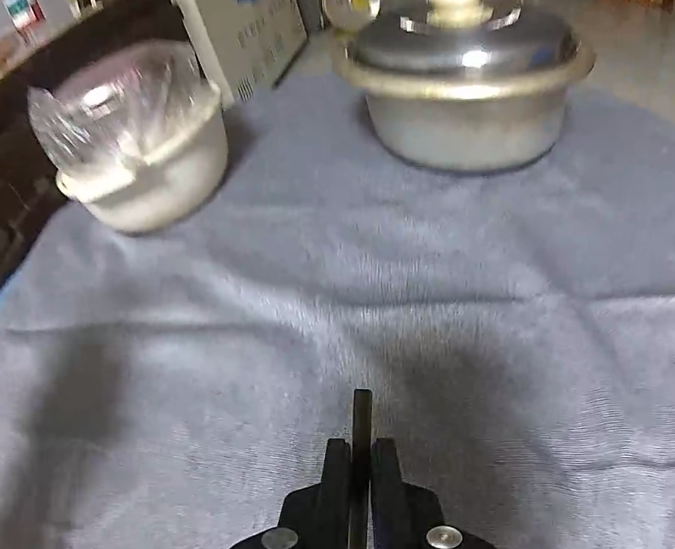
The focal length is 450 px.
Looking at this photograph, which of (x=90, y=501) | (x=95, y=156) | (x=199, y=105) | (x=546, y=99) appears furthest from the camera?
(x=199, y=105)

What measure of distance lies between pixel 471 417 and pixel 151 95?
34.1 centimetres

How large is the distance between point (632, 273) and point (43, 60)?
713mm

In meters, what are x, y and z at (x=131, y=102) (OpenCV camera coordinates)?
(-0.169, -0.147, 0.325)

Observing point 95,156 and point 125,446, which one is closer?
point 125,446

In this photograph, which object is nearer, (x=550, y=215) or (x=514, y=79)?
(x=514, y=79)

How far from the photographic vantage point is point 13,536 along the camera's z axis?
9.03 inches

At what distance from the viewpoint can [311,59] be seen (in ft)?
7.28

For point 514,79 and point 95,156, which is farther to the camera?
point 95,156

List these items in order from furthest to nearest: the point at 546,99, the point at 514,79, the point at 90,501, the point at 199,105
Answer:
1. the point at 199,105
2. the point at 546,99
3. the point at 514,79
4. the point at 90,501

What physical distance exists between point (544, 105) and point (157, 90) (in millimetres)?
312

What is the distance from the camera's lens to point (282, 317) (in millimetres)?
304

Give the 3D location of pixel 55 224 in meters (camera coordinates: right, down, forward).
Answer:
(-0.358, -0.075, 0.490)

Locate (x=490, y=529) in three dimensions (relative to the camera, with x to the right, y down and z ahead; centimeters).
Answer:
(7.6, 12.4, 18.5)

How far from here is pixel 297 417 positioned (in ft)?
0.83

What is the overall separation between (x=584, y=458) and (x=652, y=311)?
116mm

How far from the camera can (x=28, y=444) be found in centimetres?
28.2

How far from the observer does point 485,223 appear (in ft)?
1.05

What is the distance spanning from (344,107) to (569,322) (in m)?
0.35

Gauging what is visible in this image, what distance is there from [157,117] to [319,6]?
2.62 m

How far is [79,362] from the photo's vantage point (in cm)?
32.5

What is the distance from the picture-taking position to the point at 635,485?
0.18 meters

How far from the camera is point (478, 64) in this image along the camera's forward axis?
28.9 cm
